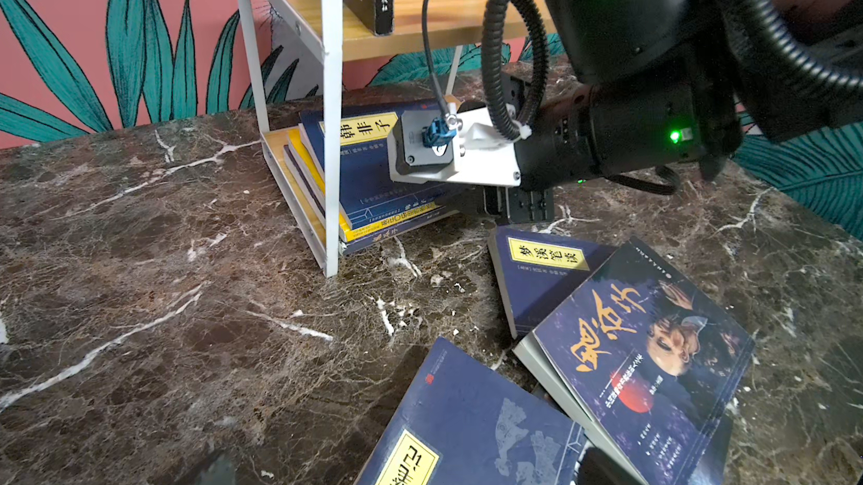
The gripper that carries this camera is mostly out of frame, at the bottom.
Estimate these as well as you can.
(1) which one closer to gripper, the navy book at [376, 197] or the dark book at [637, 353]?
Solution: The navy book
